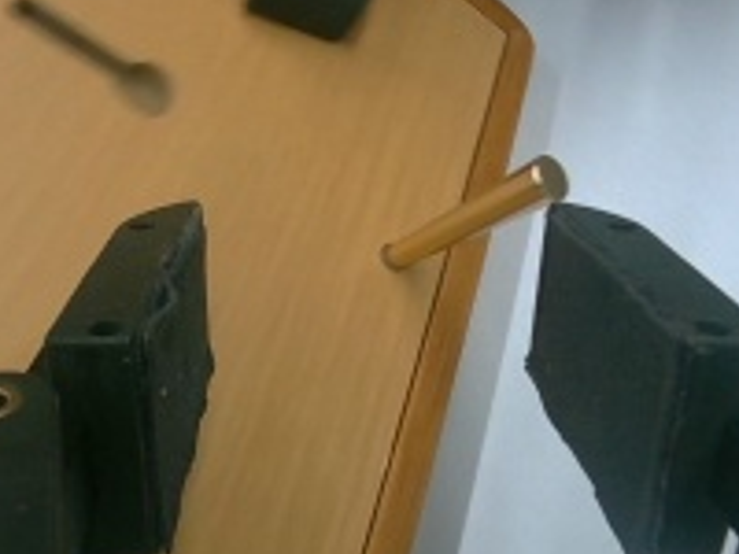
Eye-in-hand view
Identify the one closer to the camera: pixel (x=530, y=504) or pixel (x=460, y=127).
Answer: pixel (x=530, y=504)
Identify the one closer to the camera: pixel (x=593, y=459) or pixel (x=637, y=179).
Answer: pixel (x=593, y=459)
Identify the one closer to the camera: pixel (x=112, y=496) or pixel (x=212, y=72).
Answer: pixel (x=112, y=496)
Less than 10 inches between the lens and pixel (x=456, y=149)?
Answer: yep
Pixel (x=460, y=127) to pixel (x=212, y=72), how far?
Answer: ~2.7 inches
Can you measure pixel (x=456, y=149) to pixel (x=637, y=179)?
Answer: ~1.8 inches
